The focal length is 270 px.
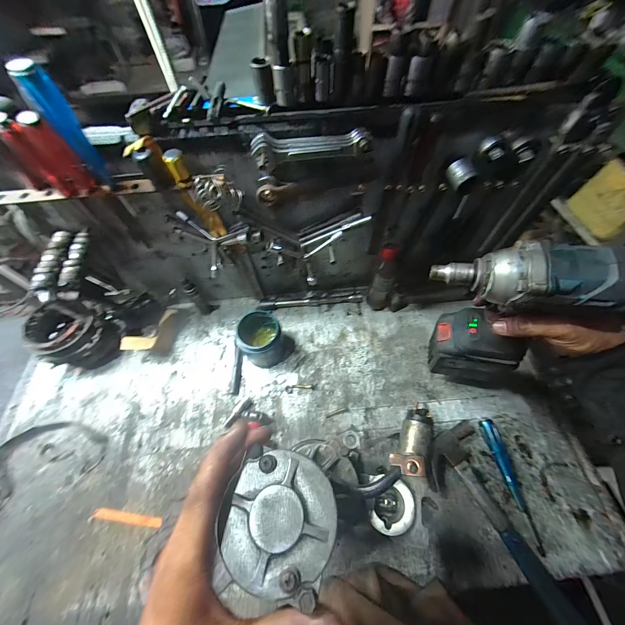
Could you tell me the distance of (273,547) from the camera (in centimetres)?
16.7

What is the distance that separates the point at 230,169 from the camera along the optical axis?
15.86 inches

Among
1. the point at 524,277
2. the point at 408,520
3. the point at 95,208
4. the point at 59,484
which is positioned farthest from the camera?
the point at 59,484

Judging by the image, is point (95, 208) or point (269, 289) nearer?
point (95, 208)

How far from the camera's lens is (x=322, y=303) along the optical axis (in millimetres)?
666

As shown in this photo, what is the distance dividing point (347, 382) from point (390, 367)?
10.0 centimetres

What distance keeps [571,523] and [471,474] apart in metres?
0.172

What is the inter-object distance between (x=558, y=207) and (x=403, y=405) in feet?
4.401

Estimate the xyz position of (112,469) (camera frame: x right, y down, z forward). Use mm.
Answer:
(-380, 298, 509)

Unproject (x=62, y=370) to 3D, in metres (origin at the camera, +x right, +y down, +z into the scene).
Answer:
(-0.564, 0.130, 0.605)

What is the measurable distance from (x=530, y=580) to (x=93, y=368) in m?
0.890

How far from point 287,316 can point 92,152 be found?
0.443 metres

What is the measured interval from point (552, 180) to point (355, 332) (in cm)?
44.6

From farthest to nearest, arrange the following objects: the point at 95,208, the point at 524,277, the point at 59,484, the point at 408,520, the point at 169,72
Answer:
the point at 59,484 > the point at 95,208 > the point at 169,72 > the point at 408,520 > the point at 524,277

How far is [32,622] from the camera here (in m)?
0.413

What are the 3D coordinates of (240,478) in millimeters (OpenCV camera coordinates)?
(-51, 118, 190)

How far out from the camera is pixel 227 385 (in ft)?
1.896

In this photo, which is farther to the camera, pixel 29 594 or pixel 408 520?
pixel 29 594

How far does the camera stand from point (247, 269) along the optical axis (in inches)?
22.98

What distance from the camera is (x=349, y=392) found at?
567 millimetres

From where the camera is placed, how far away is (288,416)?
0.544 metres

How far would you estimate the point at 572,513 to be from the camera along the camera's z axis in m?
0.455

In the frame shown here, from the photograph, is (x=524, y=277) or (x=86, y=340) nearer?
(x=524, y=277)
